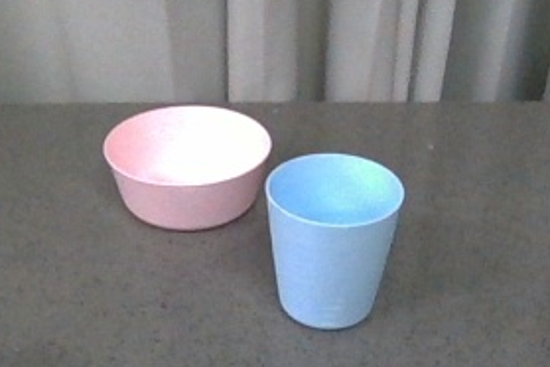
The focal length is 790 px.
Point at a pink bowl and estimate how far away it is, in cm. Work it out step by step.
Position in the image: (188, 164)
Opposite edges: (111, 167), (263, 167)
Span in pixels = 263 - 111 = 152 px
Actual span ≈ 11.4 cm
Distance from the camera = focal length · actual span / span in pixels = 790 · 11.4 / 152 = 59.2 cm
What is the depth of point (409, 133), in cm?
69.4
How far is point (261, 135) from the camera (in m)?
0.585
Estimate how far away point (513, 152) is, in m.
0.659
